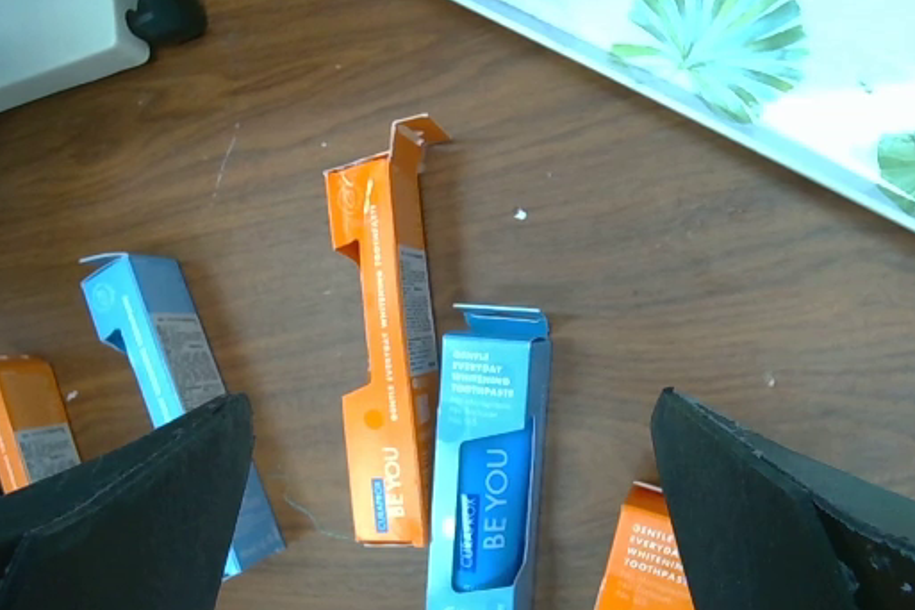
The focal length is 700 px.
Left/right direction to push the orange toothpaste at (11, 405) to the blue carton at (496, 364): right.
If the robot picked up the orange toothpaste at (11, 405), it would carry it to the tray at (824, 25) by moving it to the right in the frame.
The orange carton at (373, 191) is the target; the vertical direction the orange toothpaste at (11, 405) needs to travel in the image is up.
In this picture, the orange carton at (373, 191) is positioned, with respect to the tray at (824, 25), to the left.
Vertical direction in the photo, the orange carton at (373, 191) to the blue carton at (496, 364): down.
The way the blue carton at (496, 364) must go, vertically in the frame, to land at the tray at (824, 25) is up.
